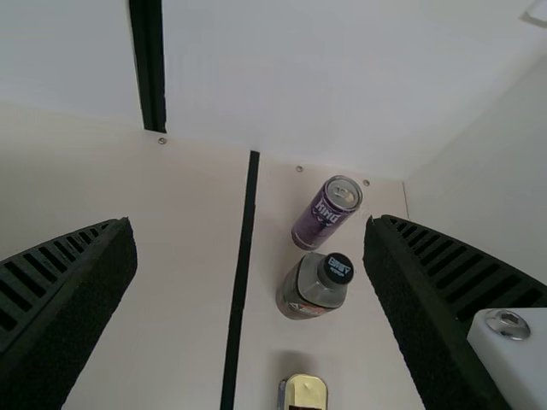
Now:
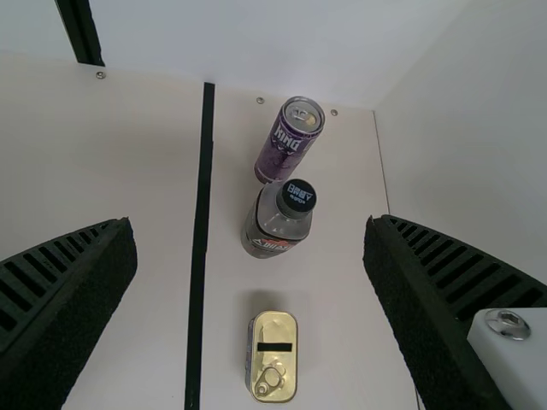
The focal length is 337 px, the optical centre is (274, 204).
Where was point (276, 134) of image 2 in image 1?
[317, 207]
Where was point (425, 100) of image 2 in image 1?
[454, 179]
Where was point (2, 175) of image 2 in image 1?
[72, 226]
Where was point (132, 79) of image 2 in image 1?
[188, 145]
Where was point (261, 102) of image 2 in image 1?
[301, 170]
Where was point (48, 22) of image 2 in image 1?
[127, 98]
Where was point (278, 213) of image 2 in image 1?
[317, 282]
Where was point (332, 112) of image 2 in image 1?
[364, 182]
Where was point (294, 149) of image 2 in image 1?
[333, 221]
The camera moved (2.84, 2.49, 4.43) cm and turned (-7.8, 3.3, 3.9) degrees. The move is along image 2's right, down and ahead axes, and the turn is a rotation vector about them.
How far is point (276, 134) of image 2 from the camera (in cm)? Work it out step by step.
Match in image 1: (317, 207)
Lens distortion: small
With the camera's turn undone = (317, 207) rotated by (7.8, -3.3, -3.9) degrees = (296, 159)
Parallax in y = 159 - 134 = 25 px
Pixels from centre = 159 - 204 = -45 px
Depth = (focal length * move down - pixels from centre * move ahead) / parallax = (337 * 2.49 - (-45) * 4.43) / 25 = (839.13 - (-199.35)) / 25 = 1038.48 / 25 = 41.5 cm
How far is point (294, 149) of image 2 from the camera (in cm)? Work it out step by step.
Match in image 1: (333, 221)
Lens distortion: small
With the camera's turn undone = (333, 221) rotated by (7.8, -3.3, -3.9) degrees = (313, 172)
Parallax in y = 172 - 149 = 23 px
Pixels from centre = 172 - 204 = -32 px
Depth = (focal length * move down - pixels from centre * move ahead) / parallax = (337 * 2.49 - (-32) * 4.43) / 23 = (839.13 - (-141.76)) / 23 = 980.89 / 23 = 42.6 cm
